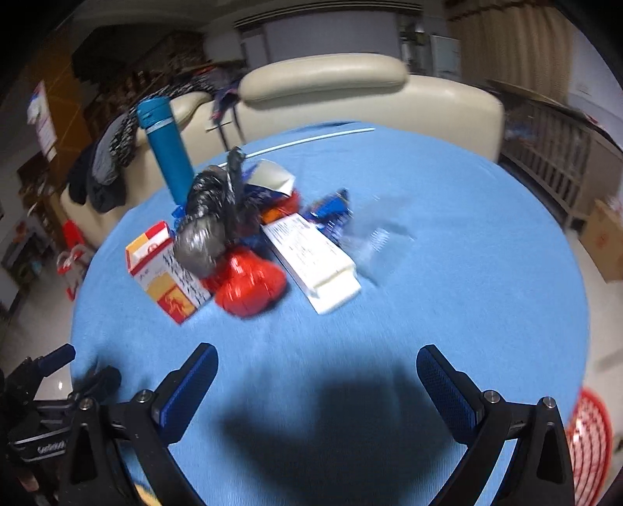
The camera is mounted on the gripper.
Roughly how far is the red bag near (249, 284) from the tall teal flask near (168, 156) in the actual scene? Answer: 351 millimetres
depth check: the tall teal flask near (168, 156) beyond the surface at (270, 357)? Answer: Yes
Quick sanity check: the red bag near (249, 284) more than 250 millimetres out from the camera? Answer: No
Can you tell me whether the white flat box near (315, 257) or the surface at (185, 441) is closer to the camera? Answer: The surface at (185, 441)
How much distance separates the camera from the surface at (157, 143)? Answer: 311 millimetres
Which object has the greater depth, the surface at (203, 112) or the surface at (379, 173)? Answer: The surface at (203, 112)
is the camera less than 60 millimetres away from the surface at (293, 463) Answer: No
Estimate the real-world distance between the surface at (293, 463) and the surface at (379, 173). Answer: 399 millimetres
